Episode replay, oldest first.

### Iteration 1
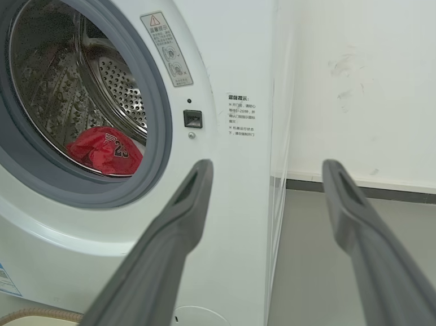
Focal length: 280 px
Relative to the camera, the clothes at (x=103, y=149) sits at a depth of 56.2 centimetres.
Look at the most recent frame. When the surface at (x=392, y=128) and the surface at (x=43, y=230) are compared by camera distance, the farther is the surface at (x=392, y=128).

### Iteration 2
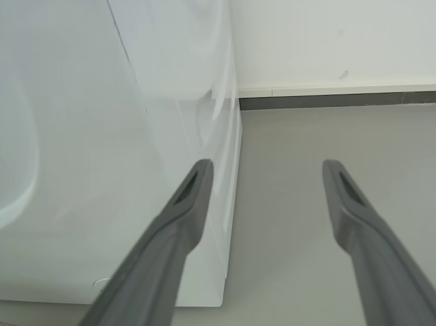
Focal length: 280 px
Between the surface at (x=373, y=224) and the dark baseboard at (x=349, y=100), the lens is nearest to the surface at (x=373, y=224).

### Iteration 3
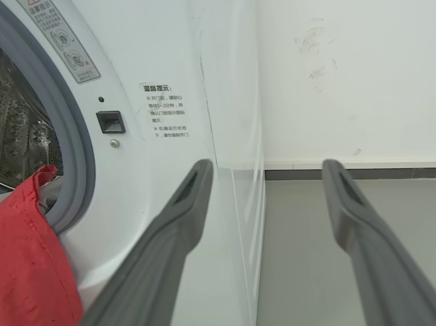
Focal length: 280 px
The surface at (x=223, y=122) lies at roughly 27.4 centimetres from the camera.
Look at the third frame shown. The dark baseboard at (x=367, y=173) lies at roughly 87.7 centimetres from the camera.
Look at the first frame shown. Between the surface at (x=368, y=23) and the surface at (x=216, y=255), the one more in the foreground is the surface at (x=216, y=255).
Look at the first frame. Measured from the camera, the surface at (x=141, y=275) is 6.9 centimetres away.
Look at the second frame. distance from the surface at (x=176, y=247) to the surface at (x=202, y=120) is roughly 27.6 centimetres
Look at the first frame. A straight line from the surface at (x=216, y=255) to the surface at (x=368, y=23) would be 74.1 centimetres long.
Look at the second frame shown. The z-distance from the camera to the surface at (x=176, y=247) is 7.7 centimetres.
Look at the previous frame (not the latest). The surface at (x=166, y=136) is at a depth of 22.5 centimetres.
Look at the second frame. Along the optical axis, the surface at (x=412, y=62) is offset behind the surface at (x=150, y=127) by 49.1 centimetres.
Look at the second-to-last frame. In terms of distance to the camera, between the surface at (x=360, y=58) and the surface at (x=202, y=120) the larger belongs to the surface at (x=360, y=58).
